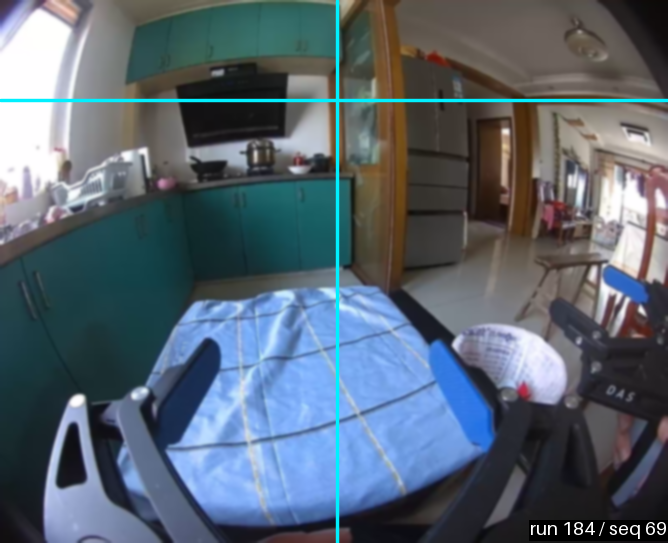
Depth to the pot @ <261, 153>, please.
Roughly 6 feet.
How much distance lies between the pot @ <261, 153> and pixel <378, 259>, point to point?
Roughly 4 feet.
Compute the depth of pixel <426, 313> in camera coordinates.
Roughly 5 feet.
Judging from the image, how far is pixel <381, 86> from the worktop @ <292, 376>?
Roughly 5 feet.
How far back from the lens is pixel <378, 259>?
Roughly 5 feet.
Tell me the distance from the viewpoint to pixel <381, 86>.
Roughly 4 feet.
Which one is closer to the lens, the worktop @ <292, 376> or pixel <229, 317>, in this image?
The worktop @ <292, 376>.
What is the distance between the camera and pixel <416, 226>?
Roughly 6 feet.
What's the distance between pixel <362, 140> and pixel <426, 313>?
Roughly 4 feet.
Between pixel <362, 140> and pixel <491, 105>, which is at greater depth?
Pixel <491, 105>.
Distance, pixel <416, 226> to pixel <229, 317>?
Roughly 6 feet.
